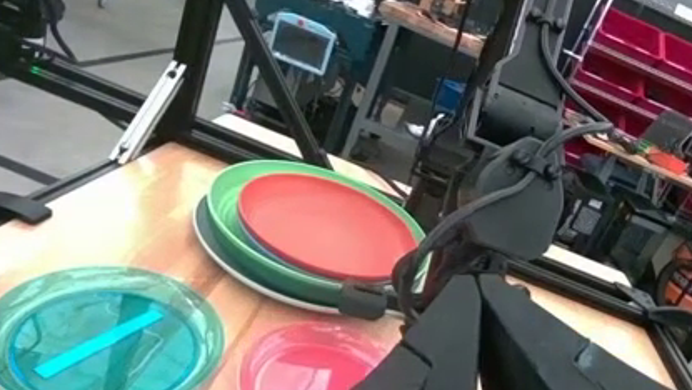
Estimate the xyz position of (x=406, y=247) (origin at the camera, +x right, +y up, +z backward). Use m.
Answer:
(0.068, -0.058, -0.595)

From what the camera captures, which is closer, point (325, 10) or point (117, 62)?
point (325, 10)

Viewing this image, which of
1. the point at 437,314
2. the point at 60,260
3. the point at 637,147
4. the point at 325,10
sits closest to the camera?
the point at 437,314

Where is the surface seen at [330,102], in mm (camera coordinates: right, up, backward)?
(-70, 505, -3004)

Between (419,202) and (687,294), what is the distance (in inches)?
103.76

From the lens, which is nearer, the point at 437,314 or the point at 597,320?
the point at 437,314

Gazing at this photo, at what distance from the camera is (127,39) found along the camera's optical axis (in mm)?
3530

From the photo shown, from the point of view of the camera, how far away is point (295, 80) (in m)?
2.763

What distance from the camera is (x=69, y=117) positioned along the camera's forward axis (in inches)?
100.57

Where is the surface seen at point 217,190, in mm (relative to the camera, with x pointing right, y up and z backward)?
(-125, 4, -564)

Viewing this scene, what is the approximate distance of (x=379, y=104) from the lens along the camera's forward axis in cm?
303.0

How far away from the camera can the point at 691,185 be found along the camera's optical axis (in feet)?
8.549

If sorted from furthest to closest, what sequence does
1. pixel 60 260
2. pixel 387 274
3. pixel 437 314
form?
pixel 387 274 > pixel 60 260 > pixel 437 314

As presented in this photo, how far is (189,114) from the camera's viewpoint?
0.743m

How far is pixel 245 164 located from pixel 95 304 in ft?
0.772

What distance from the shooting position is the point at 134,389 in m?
0.380

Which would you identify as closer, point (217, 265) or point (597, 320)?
point (217, 265)

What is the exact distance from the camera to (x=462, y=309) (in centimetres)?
8.5

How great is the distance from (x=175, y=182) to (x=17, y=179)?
1.666 metres

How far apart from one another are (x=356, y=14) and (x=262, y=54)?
197.4 centimetres

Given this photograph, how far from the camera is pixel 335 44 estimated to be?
254.7cm

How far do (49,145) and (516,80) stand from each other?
227.9cm

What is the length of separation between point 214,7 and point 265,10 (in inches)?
77.85
